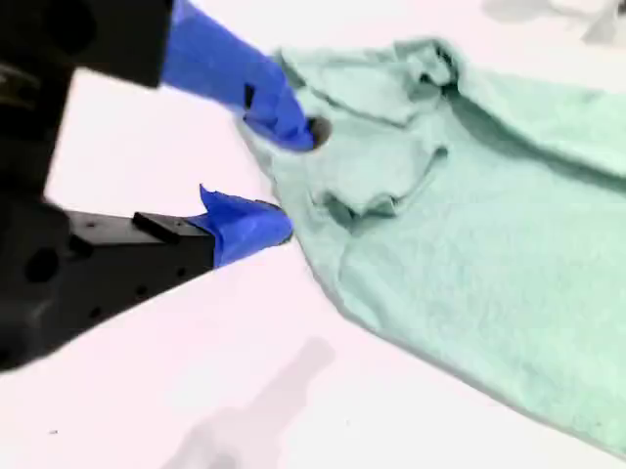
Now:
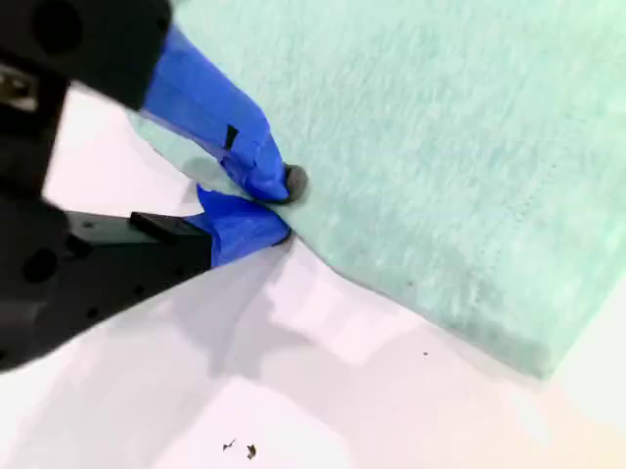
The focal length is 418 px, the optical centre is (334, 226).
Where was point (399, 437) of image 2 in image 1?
out of view
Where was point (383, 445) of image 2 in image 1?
out of view
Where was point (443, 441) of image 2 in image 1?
out of view
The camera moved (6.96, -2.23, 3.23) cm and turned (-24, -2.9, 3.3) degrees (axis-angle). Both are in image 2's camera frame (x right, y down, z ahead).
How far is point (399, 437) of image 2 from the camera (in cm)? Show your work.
Same point in image 1: out of view, so can't triangulate
Depth ~ 11.4 cm
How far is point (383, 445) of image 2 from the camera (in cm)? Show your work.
Same point in image 1: out of view, so can't triangulate
Depth ~ 11.5 cm
